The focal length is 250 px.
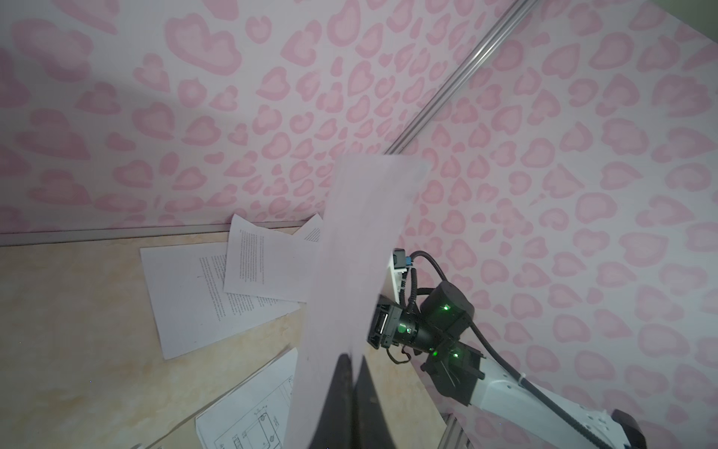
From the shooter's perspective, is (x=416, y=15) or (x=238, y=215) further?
(x=238, y=215)

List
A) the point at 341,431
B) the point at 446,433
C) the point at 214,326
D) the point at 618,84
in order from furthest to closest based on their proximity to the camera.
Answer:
the point at 446,433
the point at 618,84
the point at 214,326
the point at 341,431

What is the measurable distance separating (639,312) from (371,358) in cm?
62.2

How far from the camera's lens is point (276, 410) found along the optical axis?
1.566 feet

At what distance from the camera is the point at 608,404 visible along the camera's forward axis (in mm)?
585

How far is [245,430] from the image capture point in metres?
0.43

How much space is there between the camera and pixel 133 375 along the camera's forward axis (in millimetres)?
385

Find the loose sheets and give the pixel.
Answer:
(218, 295)

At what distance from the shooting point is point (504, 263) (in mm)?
698

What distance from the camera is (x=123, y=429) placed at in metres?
0.35

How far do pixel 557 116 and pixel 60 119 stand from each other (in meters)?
0.95

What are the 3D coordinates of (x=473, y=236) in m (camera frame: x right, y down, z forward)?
(0.360, 0.034, 0.740)

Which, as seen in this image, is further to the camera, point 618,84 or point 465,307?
point 618,84

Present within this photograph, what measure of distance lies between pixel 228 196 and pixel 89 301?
11.90 inches

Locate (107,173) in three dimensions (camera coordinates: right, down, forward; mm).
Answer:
(-413, -80, 426)

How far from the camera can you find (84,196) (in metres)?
0.43

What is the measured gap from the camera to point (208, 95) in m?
0.42

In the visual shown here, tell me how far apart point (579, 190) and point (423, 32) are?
1.655 ft
